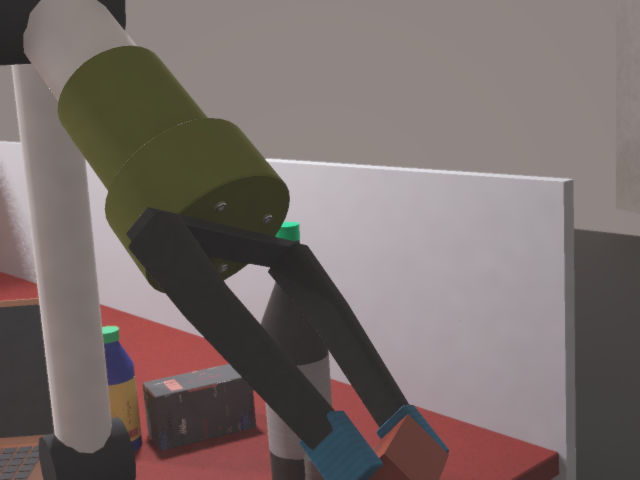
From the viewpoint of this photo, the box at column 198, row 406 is 116.6 centimetres away.
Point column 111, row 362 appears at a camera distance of 113.0 centimetres.
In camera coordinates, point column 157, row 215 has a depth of 33.0 centimetres.
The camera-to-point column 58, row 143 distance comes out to 66.7 centimetres.
